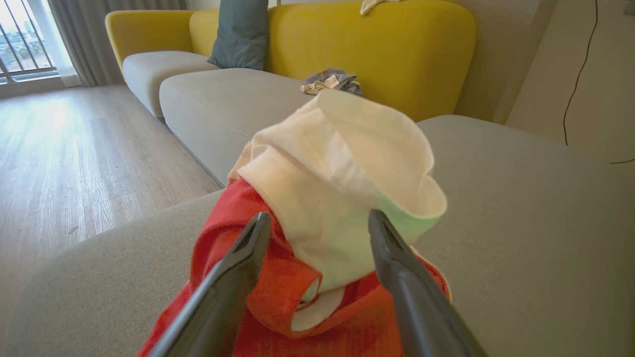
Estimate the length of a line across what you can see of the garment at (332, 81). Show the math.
Real size ≈ 17.9 cm
Opposite edges: (305, 80), (358, 82)
Size in the image = sqrt((358 - 305)^2 + (82 - 80)^2) = 53 px
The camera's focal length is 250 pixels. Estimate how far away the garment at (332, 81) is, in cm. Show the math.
Depth = focal length * real size / size in the image = 250 * 17.9 / 53 = 84.4 cm
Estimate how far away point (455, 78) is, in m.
0.789
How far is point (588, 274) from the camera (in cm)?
26.2
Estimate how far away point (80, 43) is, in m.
2.189
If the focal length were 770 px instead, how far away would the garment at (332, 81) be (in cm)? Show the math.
Depth = focal length * real size / size in the image = 770 * 17.9 / 53 = 260.1 cm
